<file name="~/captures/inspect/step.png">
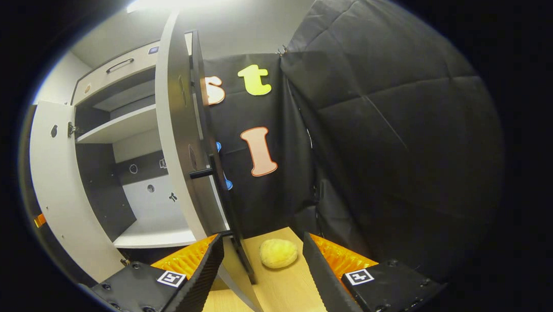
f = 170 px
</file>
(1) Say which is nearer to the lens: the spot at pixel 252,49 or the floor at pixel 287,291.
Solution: the floor at pixel 287,291
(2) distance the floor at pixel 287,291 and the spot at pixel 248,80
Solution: 121.1 cm
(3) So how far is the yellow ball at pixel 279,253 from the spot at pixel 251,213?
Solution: 36.1 cm
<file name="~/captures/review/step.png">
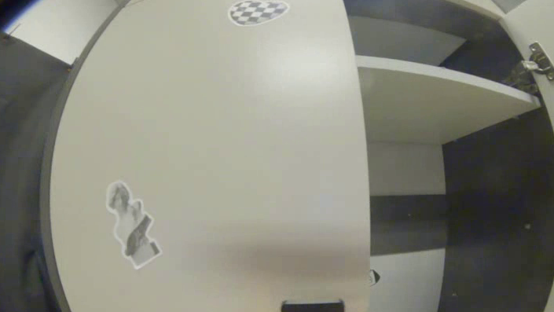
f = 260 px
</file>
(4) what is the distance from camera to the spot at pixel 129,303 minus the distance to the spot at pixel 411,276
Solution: -29.4 cm
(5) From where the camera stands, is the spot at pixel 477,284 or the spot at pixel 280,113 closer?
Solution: the spot at pixel 280,113
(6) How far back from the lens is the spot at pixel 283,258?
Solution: 13.6 cm
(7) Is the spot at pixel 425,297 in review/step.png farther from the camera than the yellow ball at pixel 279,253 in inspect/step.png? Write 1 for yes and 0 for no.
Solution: 0
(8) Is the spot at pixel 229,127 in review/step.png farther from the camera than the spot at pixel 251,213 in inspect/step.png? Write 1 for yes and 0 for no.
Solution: 0
